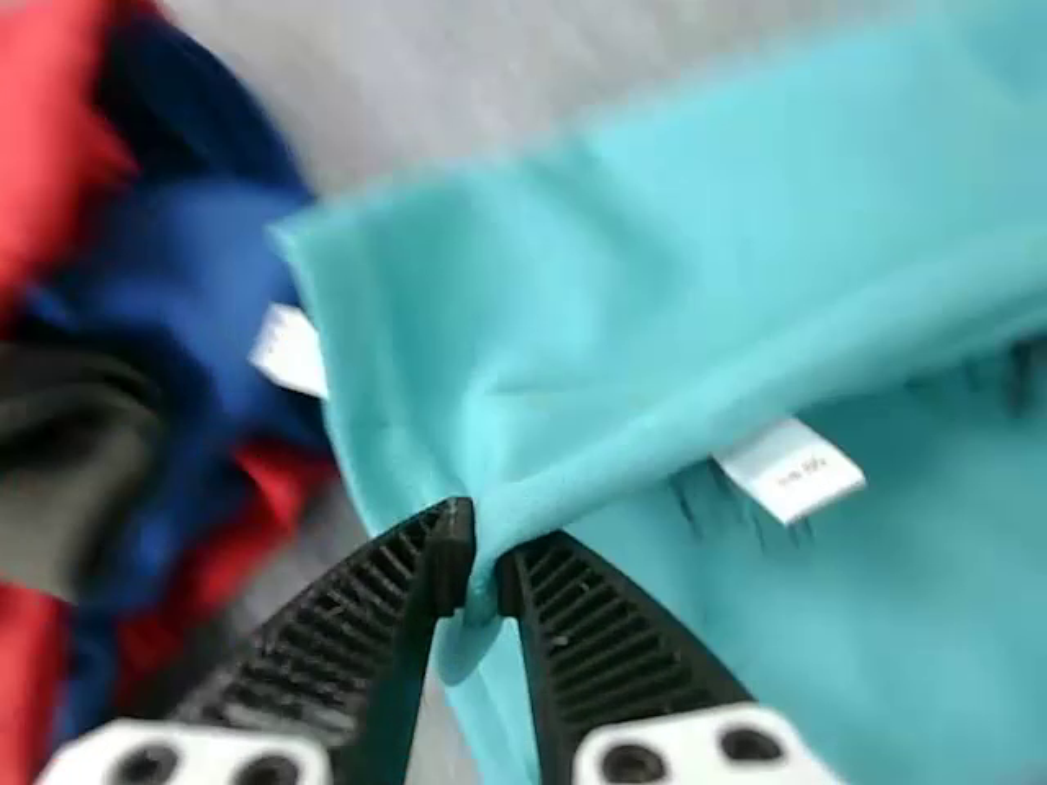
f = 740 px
(1) After spinning the image half a turn, is the teal shirt located at (805, 236) on the left-hand side?
Solution: Yes
(2) Would you need to subtract from the teal shirt located at (805, 236)'s x-coordinate to reach the centre's x?
Solution: Yes
